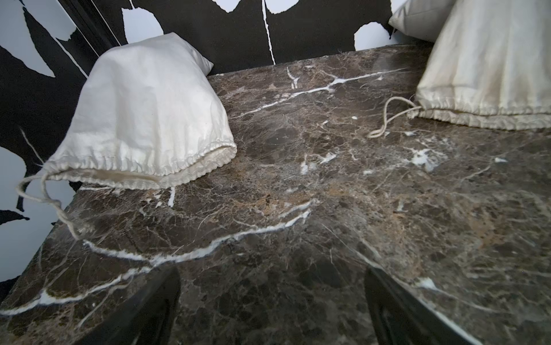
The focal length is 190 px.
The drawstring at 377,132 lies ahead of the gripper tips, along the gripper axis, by 156 mm.
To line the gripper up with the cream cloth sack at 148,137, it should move 137 mm left and 19 mm up.
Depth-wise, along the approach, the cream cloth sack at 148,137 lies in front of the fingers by 145 mm.
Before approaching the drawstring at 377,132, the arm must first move 125 mm right and 20 mm up.
